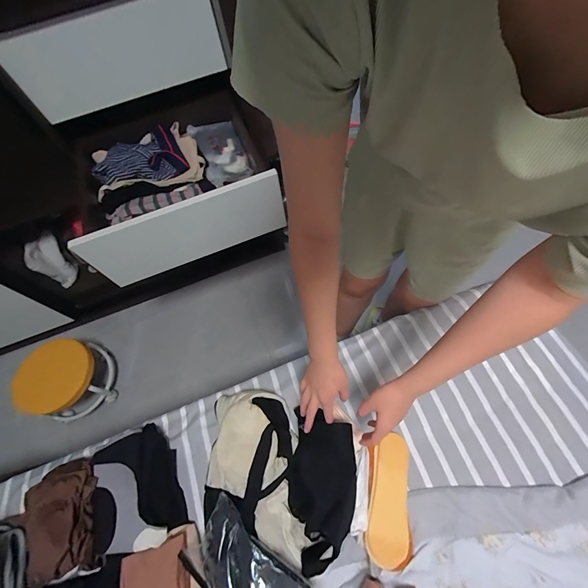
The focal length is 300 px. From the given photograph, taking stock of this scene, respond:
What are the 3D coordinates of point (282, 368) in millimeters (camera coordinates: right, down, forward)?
(-28, 176, 712)

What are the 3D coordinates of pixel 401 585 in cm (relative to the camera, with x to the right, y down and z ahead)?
(18.1, 49.0, 50.8)

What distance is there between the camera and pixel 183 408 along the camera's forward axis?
694 millimetres

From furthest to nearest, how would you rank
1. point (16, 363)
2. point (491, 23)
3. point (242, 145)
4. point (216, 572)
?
point (16, 363), point (242, 145), point (216, 572), point (491, 23)

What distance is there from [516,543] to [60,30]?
1.308m

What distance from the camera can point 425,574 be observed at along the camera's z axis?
51.3cm

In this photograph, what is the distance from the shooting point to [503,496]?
0.551 metres

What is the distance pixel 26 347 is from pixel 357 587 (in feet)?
5.124

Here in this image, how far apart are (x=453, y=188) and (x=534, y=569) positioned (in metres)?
0.632

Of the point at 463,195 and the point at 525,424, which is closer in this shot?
the point at 463,195

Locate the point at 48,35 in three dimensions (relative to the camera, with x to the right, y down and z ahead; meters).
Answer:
(-0.509, -0.535, 0.627)

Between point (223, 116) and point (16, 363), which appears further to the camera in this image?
point (16, 363)

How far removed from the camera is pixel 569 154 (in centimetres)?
18.8

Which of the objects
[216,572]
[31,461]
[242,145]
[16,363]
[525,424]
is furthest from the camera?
[16,363]

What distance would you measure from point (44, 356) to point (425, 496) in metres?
1.227

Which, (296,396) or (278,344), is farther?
(278,344)

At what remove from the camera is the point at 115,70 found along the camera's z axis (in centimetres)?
74.9

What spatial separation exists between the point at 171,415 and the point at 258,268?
0.783m

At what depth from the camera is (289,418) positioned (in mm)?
648

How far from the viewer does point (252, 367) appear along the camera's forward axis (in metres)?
1.276

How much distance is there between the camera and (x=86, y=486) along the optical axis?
0.574 meters

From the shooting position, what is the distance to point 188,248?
0.771 m

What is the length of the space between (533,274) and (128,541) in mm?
722
